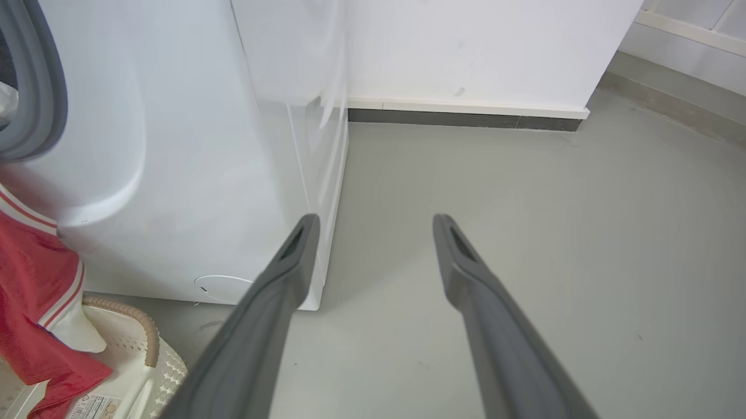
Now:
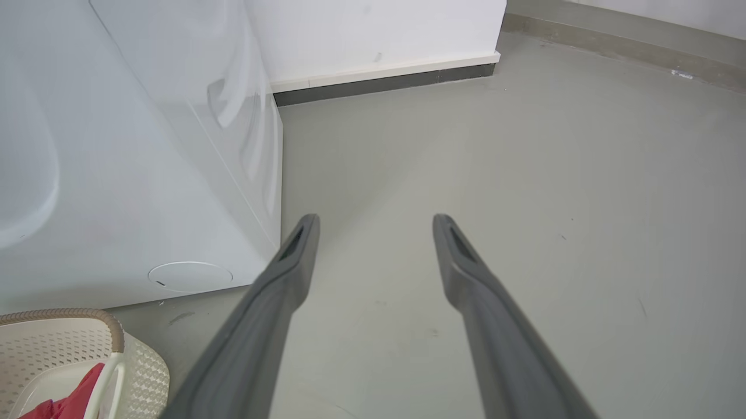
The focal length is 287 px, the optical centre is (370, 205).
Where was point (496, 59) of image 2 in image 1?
[584, 116]
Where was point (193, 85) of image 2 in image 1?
[297, 104]
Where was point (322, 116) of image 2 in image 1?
[389, 140]
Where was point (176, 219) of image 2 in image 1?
[242, 238]
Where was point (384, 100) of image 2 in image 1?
[456, 136]
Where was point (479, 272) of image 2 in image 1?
on the gripper
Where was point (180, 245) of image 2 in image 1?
[237, 262]
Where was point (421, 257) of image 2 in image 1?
hidden
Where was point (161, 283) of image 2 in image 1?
[204, 289]
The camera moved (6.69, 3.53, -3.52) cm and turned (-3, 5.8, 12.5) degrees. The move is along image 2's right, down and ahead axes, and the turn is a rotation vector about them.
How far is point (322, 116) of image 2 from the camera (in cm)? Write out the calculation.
In image 1: (389, 140)
Lens distortion: small
With the camera's turn undone = (389, 140) rotated by (3, -5.8, -12.5) degrees = (344, 125)
Shift in x = 344 − 322 = 22 px
Pixels from centre = 344 − 370 = -26 px
Depth = (focal length × move right − pixels from centre × move ahead) / shift = (287 × 6.69 − (-26) × (-3.52)) / 22 = (1920.03 − 91.52) / 22 = 1828.51 / 22 = 83.1 cm
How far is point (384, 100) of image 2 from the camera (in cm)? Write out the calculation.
In image 1: (456, 136)
Lens distortion: small
With the camera's turn undone = (456, 136) rotated by (3, -5.8, -12.5) degrees = (408, 108)
Shift in x = 408 − 384 = 24 px
Pixels from centre = 408 − 370 = 38 px
Depth = (focal length × move right − pixels from centre × move ahead) / shift = (287 × 6.69 − 38 × (-3.52)) / 24 = (1920.03 − (-133.76)) / 24 = 2053.79 / 24 = 85.6 cm
